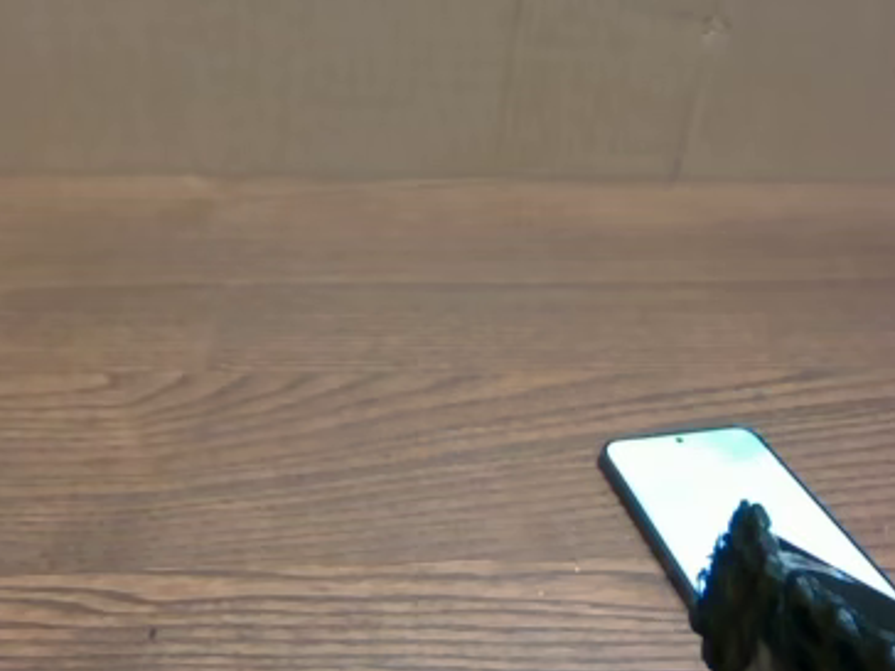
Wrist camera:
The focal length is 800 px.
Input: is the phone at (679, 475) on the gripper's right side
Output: Yep.
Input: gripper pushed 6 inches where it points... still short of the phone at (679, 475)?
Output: Yep.
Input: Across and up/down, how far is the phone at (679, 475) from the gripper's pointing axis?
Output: Right by 5.7 inches, down by 5.9 inches.
